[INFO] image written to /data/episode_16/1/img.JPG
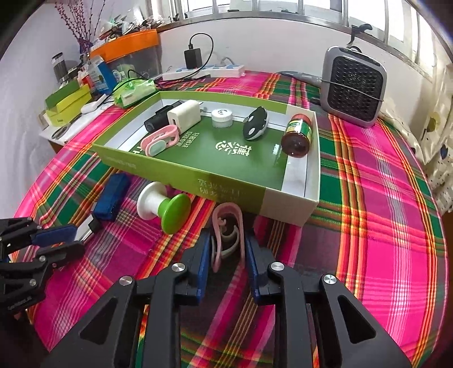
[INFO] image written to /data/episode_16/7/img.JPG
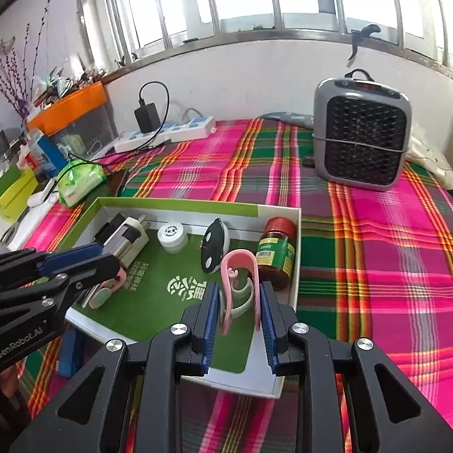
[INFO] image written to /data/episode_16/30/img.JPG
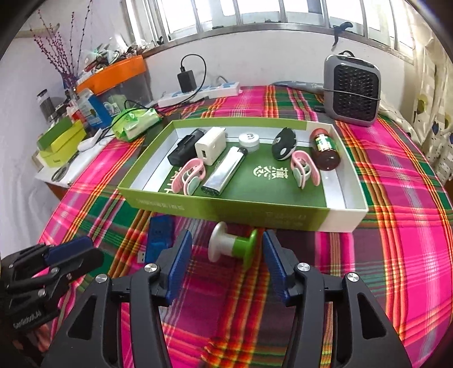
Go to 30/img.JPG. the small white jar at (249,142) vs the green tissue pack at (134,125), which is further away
green tissue pack
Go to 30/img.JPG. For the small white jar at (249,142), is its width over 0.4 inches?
yes
